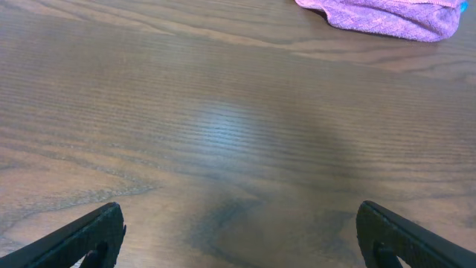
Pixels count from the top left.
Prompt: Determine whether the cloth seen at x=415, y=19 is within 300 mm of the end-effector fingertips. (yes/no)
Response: No.

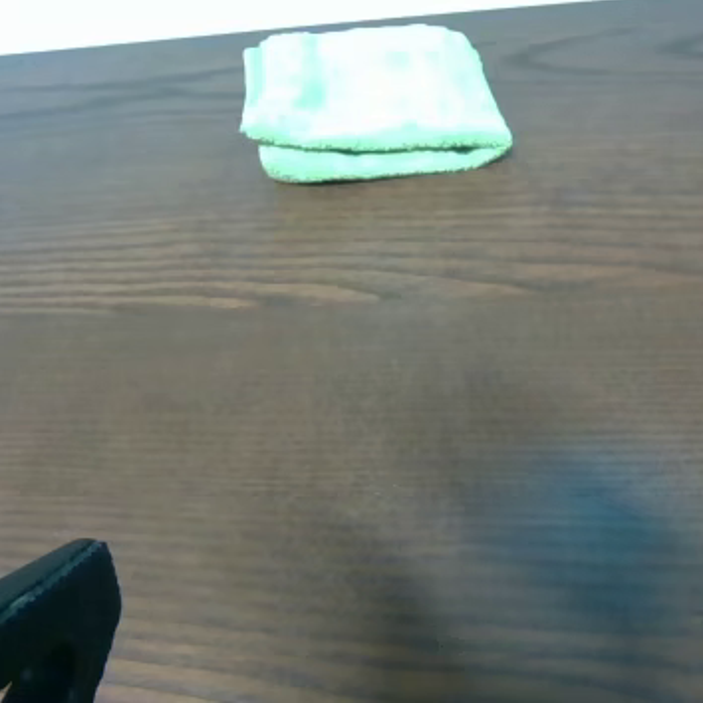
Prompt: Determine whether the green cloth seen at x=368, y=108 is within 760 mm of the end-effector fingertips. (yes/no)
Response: Yes.

